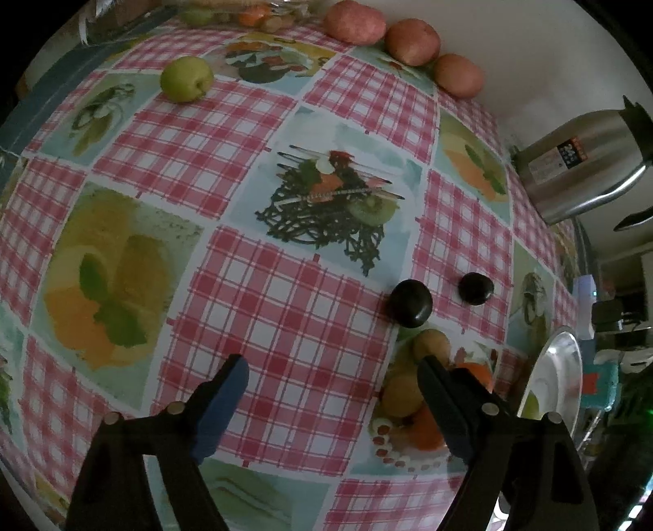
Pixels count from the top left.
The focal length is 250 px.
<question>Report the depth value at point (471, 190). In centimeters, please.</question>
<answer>20.1 centimeters</answer>
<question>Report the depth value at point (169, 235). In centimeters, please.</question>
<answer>12.1 centimeters</answer>
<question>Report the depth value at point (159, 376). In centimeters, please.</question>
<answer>10.7 centimeters</answer>
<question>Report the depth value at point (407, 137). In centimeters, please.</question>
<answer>18.6 centimeters</answer>
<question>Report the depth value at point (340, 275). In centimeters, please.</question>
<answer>14.8 centimeters</answer>
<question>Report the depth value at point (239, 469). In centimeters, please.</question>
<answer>11.0 centimeters</answer>
